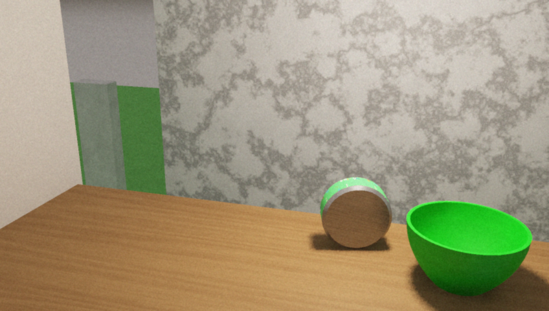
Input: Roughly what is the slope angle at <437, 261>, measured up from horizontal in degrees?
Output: 75 deg
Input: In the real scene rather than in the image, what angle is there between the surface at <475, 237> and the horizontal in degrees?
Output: 64 deg
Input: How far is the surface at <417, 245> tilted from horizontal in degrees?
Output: 78 deg
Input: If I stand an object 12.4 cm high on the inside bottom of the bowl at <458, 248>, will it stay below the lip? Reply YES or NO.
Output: NO
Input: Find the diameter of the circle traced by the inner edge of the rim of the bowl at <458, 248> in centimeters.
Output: 11.8 cm
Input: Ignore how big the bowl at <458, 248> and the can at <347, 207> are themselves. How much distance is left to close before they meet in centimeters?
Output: 3.1 cm
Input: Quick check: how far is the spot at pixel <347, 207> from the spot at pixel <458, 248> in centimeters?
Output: 13.8 cm
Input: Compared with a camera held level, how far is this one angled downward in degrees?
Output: 19 deg
